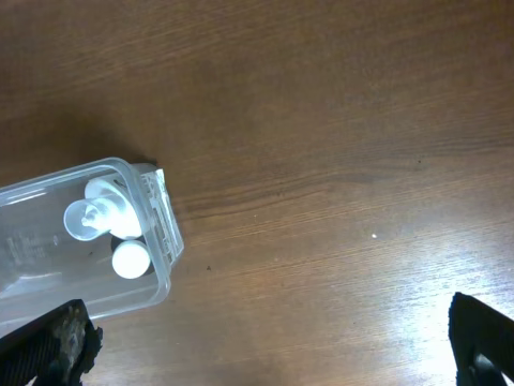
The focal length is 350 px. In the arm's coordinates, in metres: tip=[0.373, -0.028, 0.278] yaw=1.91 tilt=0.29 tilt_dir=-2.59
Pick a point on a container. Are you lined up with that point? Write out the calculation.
Container: at (5, 266)
Going straight down, the gripper lands at: (273, 185)
Error right in the image ~ -0.324 m
Error up in the image ~ -0.105 m
Image right, in the arm's axes = (cos(yaw), sin(yaw)) = (cos(1.91), sin(1.91)) = (-0.333, 0.943)
Image up, in the arm's axes = (-sin(yaw), cos(yaw)) = (-0.943, -0.333)
Move = error right * image right + error up * image up = -0.324 * (-0.333, 0.943) + (-0.105) * (-0.943, -0.333) = (0.207, -0.271) m
New position = tip + move = (0.373, -0.028) + (0.207, -0.271) = (0.580, -0.299) m
Distance to move = sqrt(0.207**2 + (-0.271)**2) = 0.341 m
Lined up (within 0.02 m)? 0.341 >= 0.02, so no
